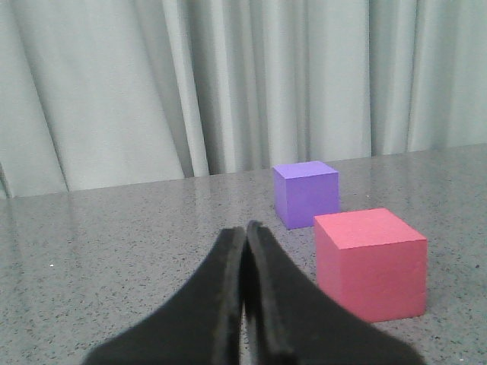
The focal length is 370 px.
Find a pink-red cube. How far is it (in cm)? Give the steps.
Pixel: (370, 256)
Edges: (369, 209), (375, 321)
Size in pixels = √((375 − 369)² + (321 − 209)²) = 112 px
Actual size ≈ 8.2 cm
Depth = focal length × actual size ÷ size in pixels = 370 × 8.2 ÷ 112 = 27.1 cm
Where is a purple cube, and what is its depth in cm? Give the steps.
Pixel: (307, 193)
Edges: (305, 162), (308, 226)
Size in pixels = √((308 − 305)² + (226 − 162)²) = 64 px
Actual size ≈ 7.8 cm
Depth = focal length × actual size ÷ size in pixels = 370 × 7.8 ÷ 64 = 45.1 cm
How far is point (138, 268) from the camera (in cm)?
36.4
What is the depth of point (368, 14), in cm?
64.7
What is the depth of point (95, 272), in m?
0.363
